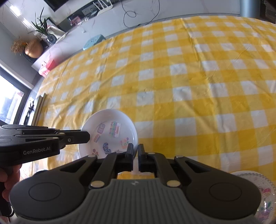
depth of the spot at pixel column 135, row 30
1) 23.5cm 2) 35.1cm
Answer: 2
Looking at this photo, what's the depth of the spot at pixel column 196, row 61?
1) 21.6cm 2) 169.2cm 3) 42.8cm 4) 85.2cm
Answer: 1
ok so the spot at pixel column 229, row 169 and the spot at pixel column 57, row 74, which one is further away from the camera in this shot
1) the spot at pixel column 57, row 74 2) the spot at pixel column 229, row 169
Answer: 1
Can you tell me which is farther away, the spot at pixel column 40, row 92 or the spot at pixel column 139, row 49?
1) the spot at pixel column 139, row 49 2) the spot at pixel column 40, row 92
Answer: 2
